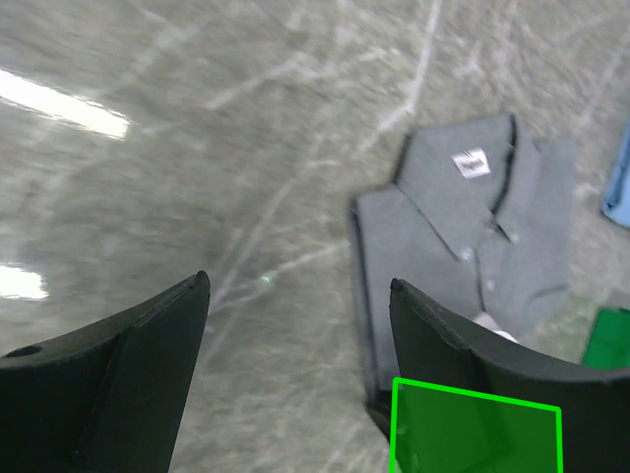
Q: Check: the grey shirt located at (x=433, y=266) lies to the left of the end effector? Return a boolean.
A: false
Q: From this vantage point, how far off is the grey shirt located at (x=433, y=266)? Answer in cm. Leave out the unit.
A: 34.9
